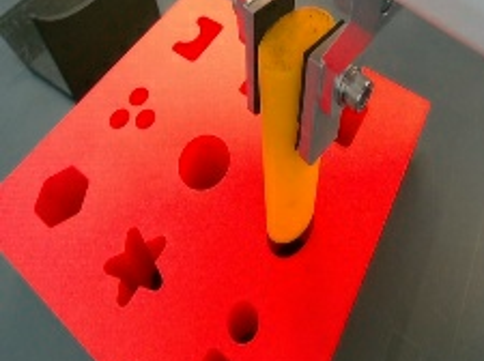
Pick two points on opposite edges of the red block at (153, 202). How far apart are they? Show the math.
Real size ≈ 22.8 cm
Opposite edges: (39, 146), (354, 301)
Apparent size = √((354 - 39)² + (301 - 146)²) = 351 px
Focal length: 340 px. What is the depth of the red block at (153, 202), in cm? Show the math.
Distance = focal length × real size / apparent size = 340 × 22.8 / 351 = 22.1 cm
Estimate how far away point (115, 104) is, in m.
0.255
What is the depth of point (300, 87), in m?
0.127
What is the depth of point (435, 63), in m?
0.332
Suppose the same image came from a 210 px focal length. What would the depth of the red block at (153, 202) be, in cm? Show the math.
Distance = focal length × real size / apparent size = 210 × 22.8 / 351 = 13.6 cm
